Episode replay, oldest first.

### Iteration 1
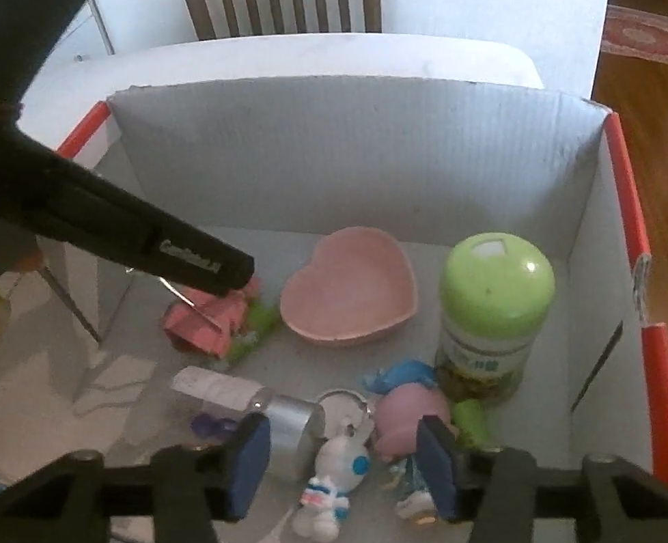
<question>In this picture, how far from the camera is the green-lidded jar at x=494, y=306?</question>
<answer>17.6 centimeters</answer>
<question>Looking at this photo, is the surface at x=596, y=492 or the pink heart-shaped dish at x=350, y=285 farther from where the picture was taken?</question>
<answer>the pink heart-shaped dish at x=350, y=285</answer>
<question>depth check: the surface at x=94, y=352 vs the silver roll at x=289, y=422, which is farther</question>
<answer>the surface at x=94, y=352</answer>

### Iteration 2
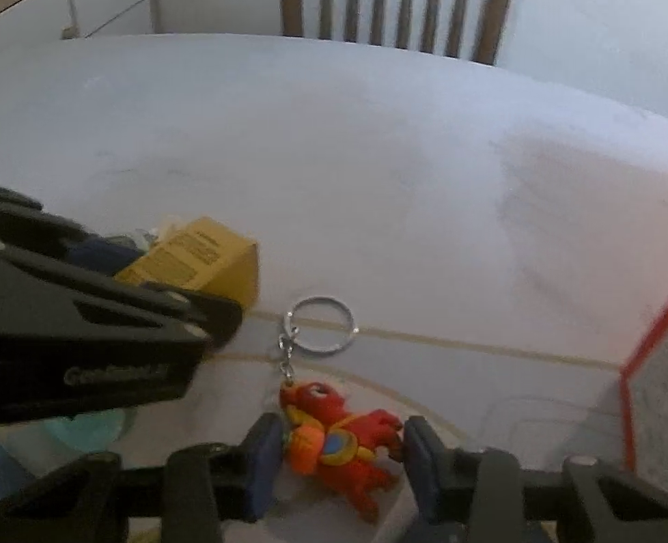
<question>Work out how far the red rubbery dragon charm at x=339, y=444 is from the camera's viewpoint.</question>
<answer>13.3 centimeters</answer>
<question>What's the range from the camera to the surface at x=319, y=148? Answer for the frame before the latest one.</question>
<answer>27.2 centimeters</answer>
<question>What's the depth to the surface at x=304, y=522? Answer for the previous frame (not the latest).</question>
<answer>19.7 centimeters</answer>
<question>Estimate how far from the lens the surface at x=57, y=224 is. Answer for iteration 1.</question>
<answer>12.4 centimeters</answer>
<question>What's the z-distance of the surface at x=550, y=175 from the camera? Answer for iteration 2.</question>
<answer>29.2 centimeters</answer>
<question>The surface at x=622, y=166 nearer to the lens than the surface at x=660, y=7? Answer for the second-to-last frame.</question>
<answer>yes</answer>
